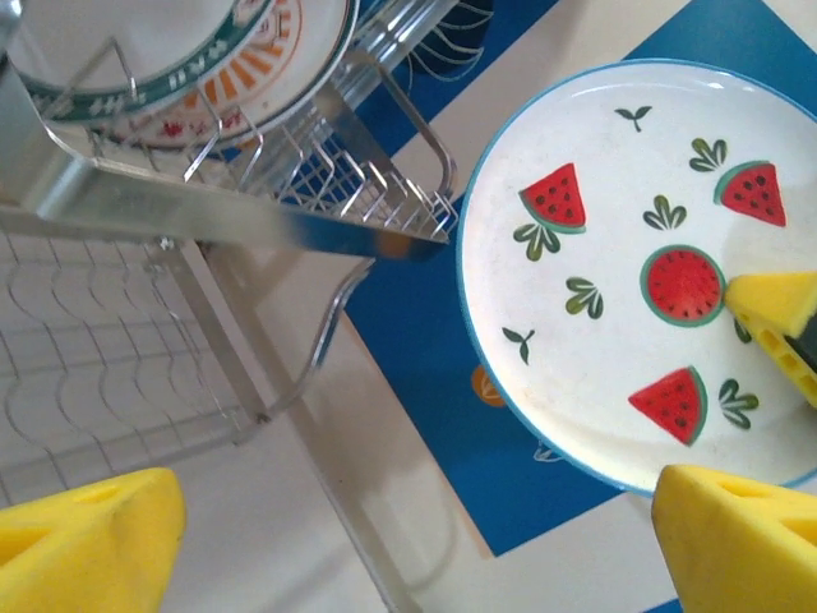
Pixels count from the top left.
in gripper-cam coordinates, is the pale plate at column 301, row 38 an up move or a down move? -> up
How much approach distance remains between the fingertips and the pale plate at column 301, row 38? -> 8.9 inches
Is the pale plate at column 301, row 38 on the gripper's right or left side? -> left
